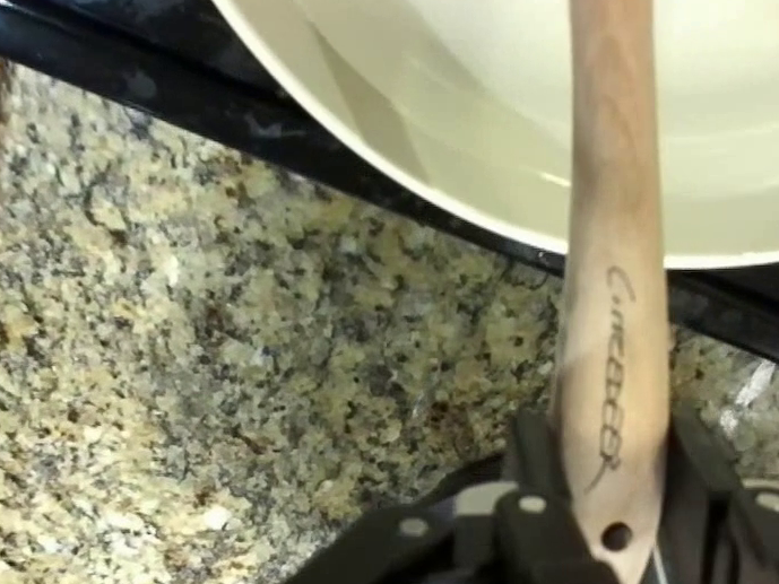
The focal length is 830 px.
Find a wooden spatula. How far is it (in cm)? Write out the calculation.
Position in the image: (614, 395)
Endpoints: (564, 289), (665, 289)
Size in the image = 665 - 564 = 101 px
Real size ≈ 2.0 cm
Depth = focal length * real size / size in the image = 830 * 2.0 / 101 = 16.4 cm
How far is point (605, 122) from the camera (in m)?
0.167
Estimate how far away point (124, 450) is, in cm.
41.0
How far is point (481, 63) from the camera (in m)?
0.247
